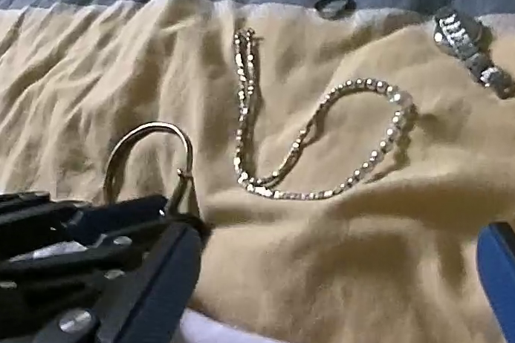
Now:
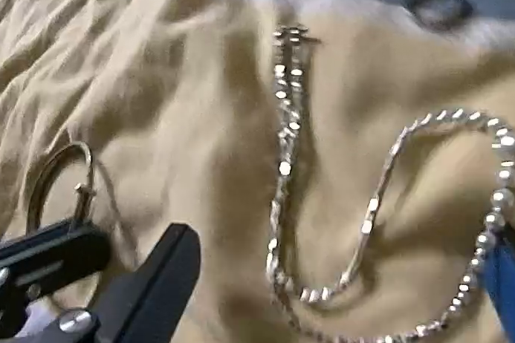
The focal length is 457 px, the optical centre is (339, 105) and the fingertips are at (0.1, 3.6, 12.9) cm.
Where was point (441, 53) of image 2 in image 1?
[333, 31]
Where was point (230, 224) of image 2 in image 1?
[208, 142]
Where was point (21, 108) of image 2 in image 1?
[41, 103]
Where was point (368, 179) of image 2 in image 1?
[293, 106]
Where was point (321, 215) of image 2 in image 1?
[264, 130]
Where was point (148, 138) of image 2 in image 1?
[150, 102]
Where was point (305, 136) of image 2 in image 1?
[255, 90]
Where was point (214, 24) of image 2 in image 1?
[193, 26]
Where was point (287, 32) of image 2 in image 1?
[243, 34]
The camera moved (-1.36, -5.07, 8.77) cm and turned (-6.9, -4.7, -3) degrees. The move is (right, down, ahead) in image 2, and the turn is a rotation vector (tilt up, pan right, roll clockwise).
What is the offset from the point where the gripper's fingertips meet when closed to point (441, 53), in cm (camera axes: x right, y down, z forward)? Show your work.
In image 1: (333, 31)
Lens distortion: small
Without the rotation = (333, 31) rotated by (6.9, 4.7, 3) degrees = (376, -26)
Shift in y = -26 - 53 = -79 px
Pixels from centre = -26 - 105 = -131 px
Depth = (focal length * move down - pixels from centre * move ahead) / shift = (457 * (-5.07) - (-131) * 8.77) / (-79) = (-2316.99 - (-1148.87)) / (-79) = -1168.12 / (-79) = 14.8 cm
Right of the camera = (x - centre x) * depth / focal length = (441 - 339) * 14.8 / 457 = 3.3 cm
Down from the camera = (y - centre y) * depth / focal length = (53 - 105) * 14.8 / 457 = -1.7 cm
From the fingertips = (right, down, depth) - fingertips = (3.3, -1.7, 14.8) - (0.1, 3.6, 12.9) = (3.2, -5.3, 1.9) cm
Would closing now pinch that exact spot? no
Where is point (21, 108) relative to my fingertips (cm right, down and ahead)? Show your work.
In image 1: (41, 103)
Lens distortion: large, but it has little effect on this depth
Without the rotation = (41, 103) rotated by (6.9, 4.7, 3) degrees = (91, 35)
Shift in y = 35 - 108 = -73 px
Pixels from centre = 35 - 105 = -70 px
Depth = (focal length * move down - pixels from centre * move ahead) / shift = (457 * (-5.07) - (-70) * 8.77) / (-73) = (-2316.99 - (-613.9)) / (-73) = -1703.09 / (-73) = 23.3 cm
Right of the camera: about -19.7 cm
Down from the camera: about 0.2 cm
From the fingertips = (right, down, depth) - fingertips = (-19.7, 0.2, 23.3) - (0.1, 3.6, 12.9) = (-19.8, -3.4, 10.4) cm
Would closing now pinch that exact spot? no
